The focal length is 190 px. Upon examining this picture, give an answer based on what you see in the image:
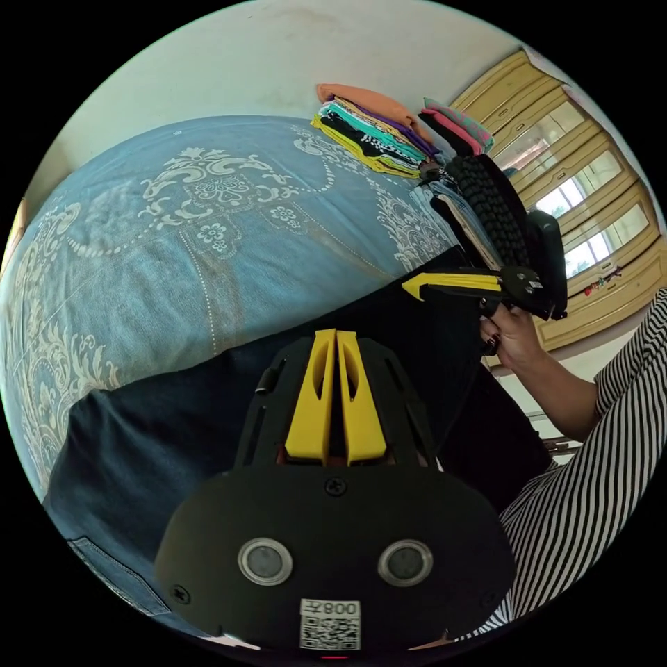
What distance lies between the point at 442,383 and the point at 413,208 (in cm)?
65.1

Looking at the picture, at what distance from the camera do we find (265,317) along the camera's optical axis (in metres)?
0.259

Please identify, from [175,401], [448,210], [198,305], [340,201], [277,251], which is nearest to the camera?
[175,401]

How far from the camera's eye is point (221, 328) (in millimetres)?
229

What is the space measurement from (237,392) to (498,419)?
1.878 ft

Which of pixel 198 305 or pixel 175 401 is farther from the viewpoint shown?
pixel 198 305

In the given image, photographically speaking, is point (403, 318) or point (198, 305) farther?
point (403, 318)

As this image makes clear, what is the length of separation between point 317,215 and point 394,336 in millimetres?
301

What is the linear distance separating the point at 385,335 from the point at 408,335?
0.056 m

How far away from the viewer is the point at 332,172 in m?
0.468

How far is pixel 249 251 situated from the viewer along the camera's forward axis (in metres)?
0.279

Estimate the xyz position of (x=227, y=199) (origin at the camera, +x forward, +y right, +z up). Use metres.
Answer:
(0.291, -0.221, 0.277)

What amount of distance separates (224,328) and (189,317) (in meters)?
0.054

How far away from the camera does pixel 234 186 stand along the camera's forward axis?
0.308 metres

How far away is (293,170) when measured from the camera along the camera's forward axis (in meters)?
0.400

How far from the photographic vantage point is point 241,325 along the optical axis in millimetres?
242

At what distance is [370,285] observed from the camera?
1.191 ft

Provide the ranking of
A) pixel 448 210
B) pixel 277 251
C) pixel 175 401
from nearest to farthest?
pixel 175 401 < pixel 277 251 < pixel 448 210

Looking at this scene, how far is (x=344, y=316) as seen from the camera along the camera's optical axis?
299mm

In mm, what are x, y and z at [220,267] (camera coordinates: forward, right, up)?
(252, -179, 109)

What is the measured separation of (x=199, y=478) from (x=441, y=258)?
0.733m

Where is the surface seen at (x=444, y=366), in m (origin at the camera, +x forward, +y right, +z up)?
(0.352, 0.211, -0.055)

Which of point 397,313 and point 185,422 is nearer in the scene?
point 185,422
